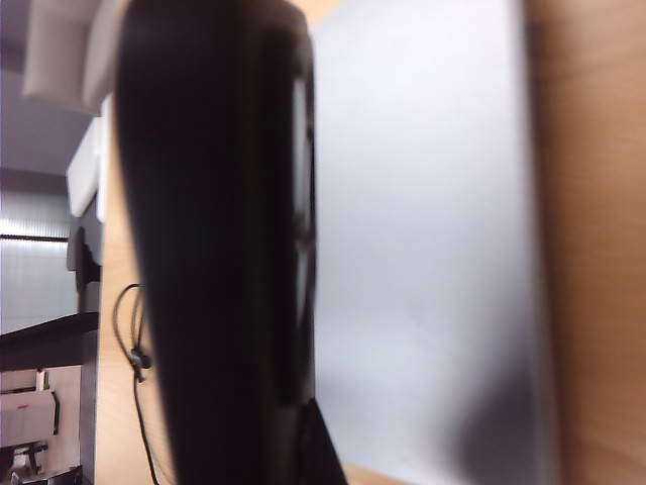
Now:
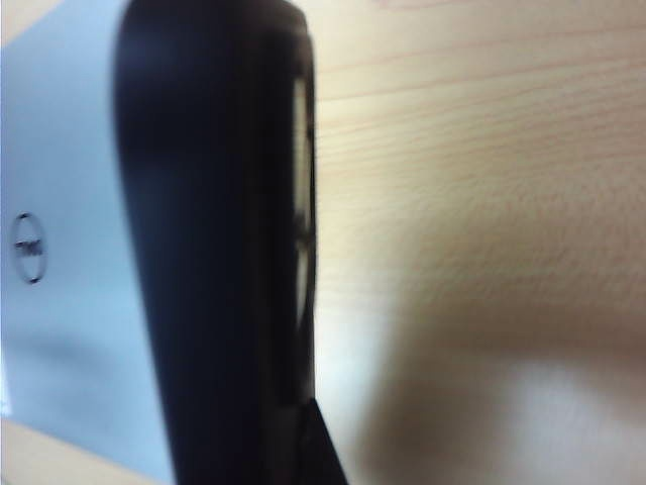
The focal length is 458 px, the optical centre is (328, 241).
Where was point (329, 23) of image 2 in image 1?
out of view
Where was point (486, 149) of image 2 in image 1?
out of view
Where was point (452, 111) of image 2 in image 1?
out of view
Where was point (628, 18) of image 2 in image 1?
out of view
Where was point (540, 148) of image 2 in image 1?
out of view
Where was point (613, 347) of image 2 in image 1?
out of view
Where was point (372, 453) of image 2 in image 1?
out of view
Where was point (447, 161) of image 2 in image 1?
out of view
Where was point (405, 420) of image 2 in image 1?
out of view
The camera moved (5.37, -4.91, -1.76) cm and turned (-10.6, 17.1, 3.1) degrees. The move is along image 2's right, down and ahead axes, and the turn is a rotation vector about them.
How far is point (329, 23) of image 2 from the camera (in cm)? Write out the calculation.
Same point in image 1: out of view, so can't triangulate
Depth by eye ~ 16.1 cm
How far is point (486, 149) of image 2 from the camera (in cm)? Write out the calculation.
Same point in image 1: out of view, so can't triangulate
Depth by eye ~ 13.3 cm
